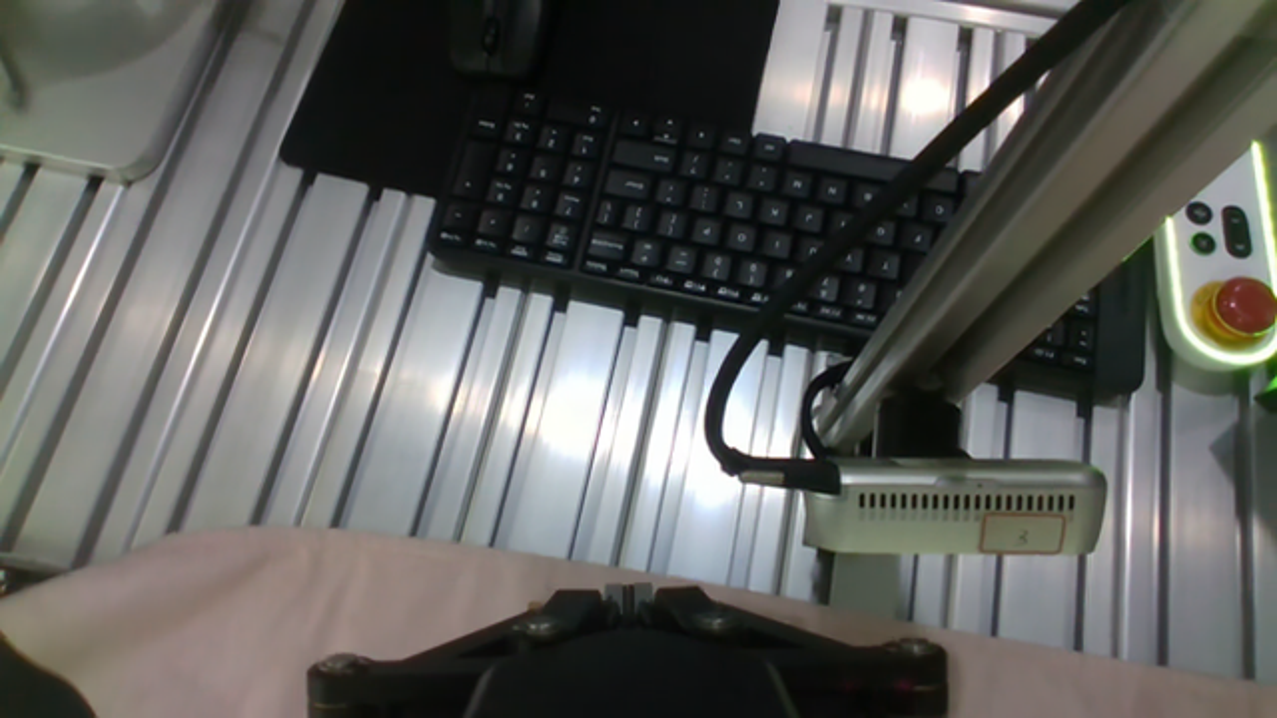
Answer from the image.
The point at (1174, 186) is 293 millimeters above the table.
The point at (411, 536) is 0 millimeters above the table.
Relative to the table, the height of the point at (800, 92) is 0 millimeters.
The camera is 455 millimeters above the table.
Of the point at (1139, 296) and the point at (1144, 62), the point at (1139, 296) is lower.
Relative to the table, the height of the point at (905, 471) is 193 millimeters.
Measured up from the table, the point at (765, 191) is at 24 millimeters.
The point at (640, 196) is 26 millimeters above the table.
